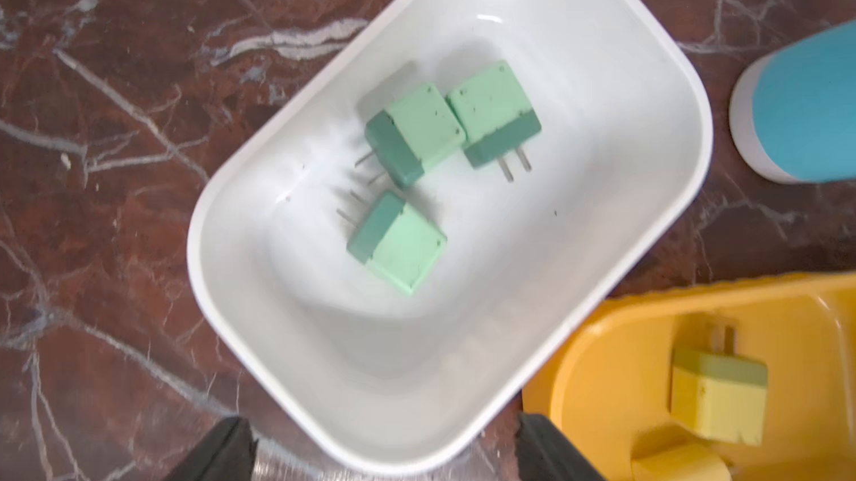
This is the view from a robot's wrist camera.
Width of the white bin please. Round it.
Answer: 16 cm
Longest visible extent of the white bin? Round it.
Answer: 25 cm
